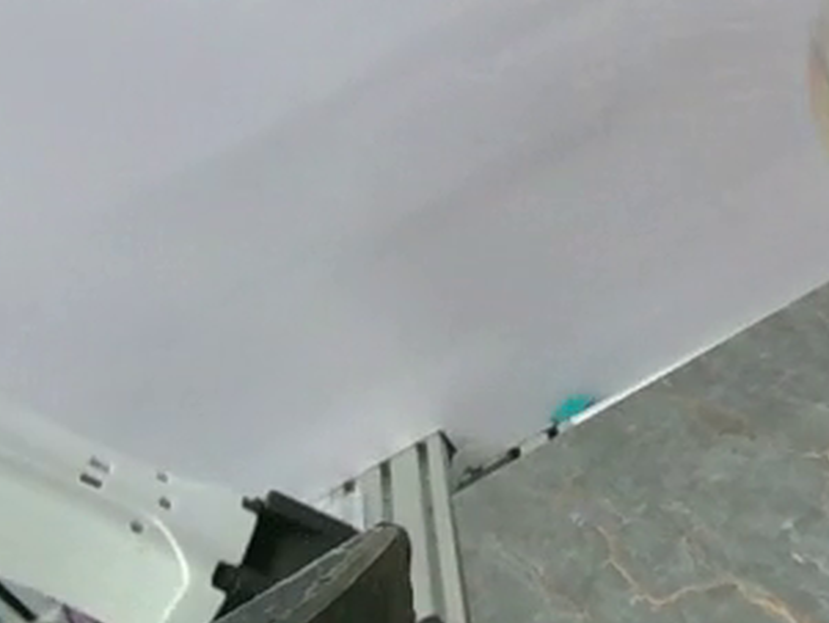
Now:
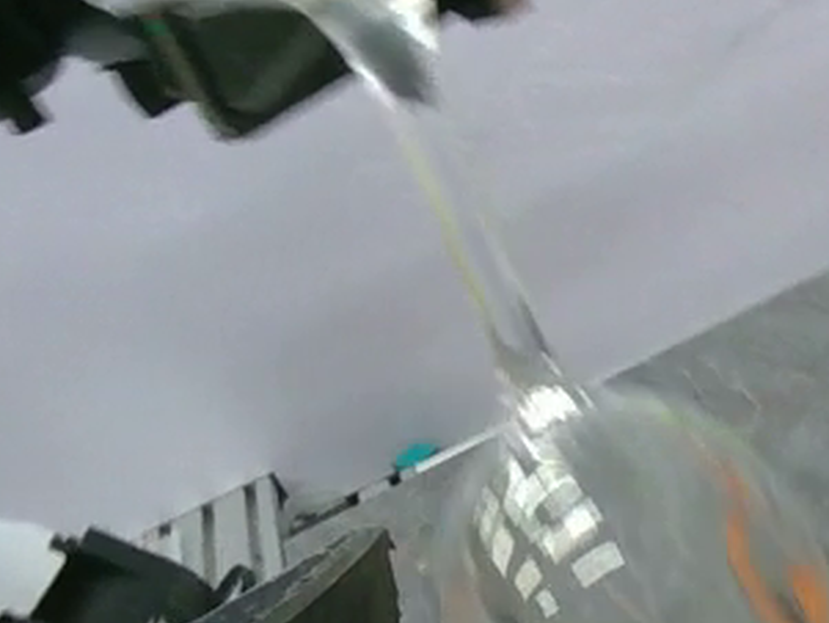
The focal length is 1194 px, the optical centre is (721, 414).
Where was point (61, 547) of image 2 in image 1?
[252, 506]
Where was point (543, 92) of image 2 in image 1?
[671, 46]
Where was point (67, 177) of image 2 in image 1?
[236, 168]
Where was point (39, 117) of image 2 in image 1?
moved
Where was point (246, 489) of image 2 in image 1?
[419, 445]
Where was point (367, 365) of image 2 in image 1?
[520, 324]
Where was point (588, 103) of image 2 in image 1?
[715, 53]
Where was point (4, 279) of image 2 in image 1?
[190, 266]
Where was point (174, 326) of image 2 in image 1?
[342, 298]
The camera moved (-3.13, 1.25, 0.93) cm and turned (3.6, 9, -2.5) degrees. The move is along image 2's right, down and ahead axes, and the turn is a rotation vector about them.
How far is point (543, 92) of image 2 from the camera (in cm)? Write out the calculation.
Same point in image 1: (671, 46)
Lens distortion: small
With the camera's turn undone = (671, 46) rotated by (-3.6, -9, 2.5) degrees = (497, 115)
Shift in x = 497 - 543 = -46 px
Pixels from centre = 497 - 721 = -224 px
Depth = (focal length * move right - pixels from centre * move ahead) / shift = (1194 * (-3.13) - (-224) * 0.93) / (-46) = (-3737.22 - (-208.32)) / (-46) = -3528.9 / (-46) = 76.7 cm
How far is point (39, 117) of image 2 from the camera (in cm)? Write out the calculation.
Same point in image 1: it moved, so can't triangulate
Depth: about 33.2 cm
